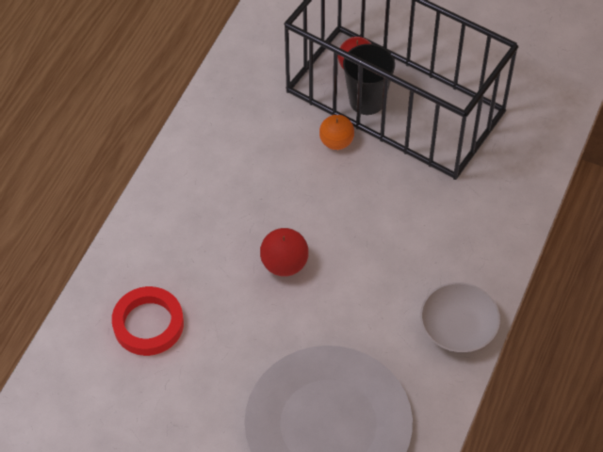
From the lens, the cup at (x=370, y=79) is about 7.9 ft away.
From the look of it, the bowl at (x=460, y=317) is 7.1 ft from the camera.
From the lens, the surface at (x=567, y=368) is about 10.0 ft away.
Looking through the camera, the surface at (x=360, y=425) is about 6.8 ft away.
The surface at (x=393, y=54) has a depth from the camera of 8.1 ft.
The depth at the surface at (x=316, y=59) is 8.1 ft.
